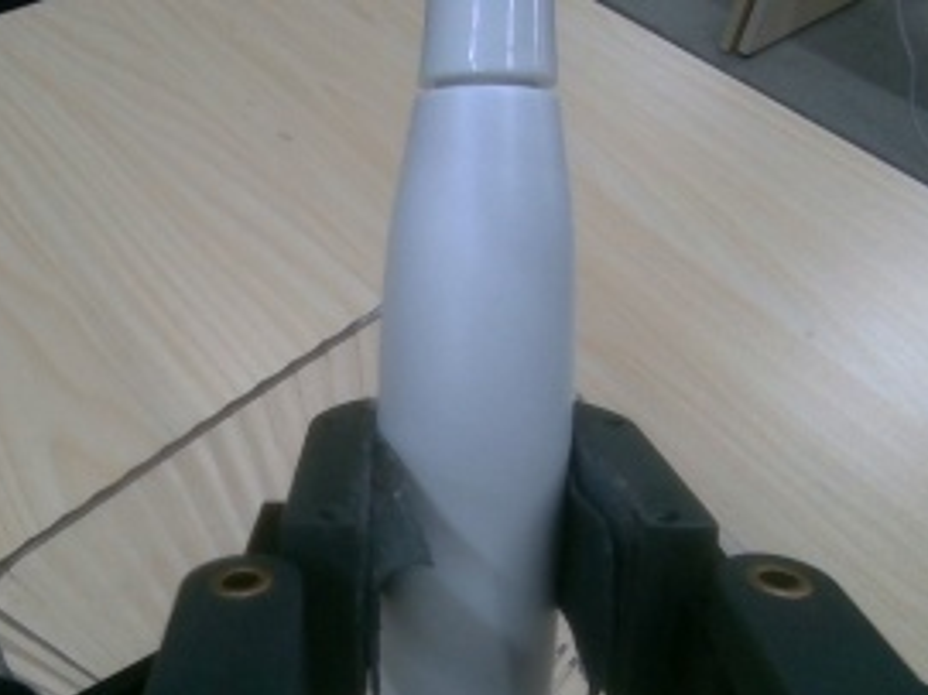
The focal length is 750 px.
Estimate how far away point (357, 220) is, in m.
0.311
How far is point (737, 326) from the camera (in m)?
0.280
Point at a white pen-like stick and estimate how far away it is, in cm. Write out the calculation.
Location: (474, 398)
Endpoints: (381, 410), (569, 411)
Span in the image = √((569 - 381)² + (411 - 410)²) = 188 px
Real span ≈ 2.3 cm
Depth = focal length × real span / span in the image = 750 × 2.3 / 188 = 9.2 cm
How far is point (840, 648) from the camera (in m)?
0.059
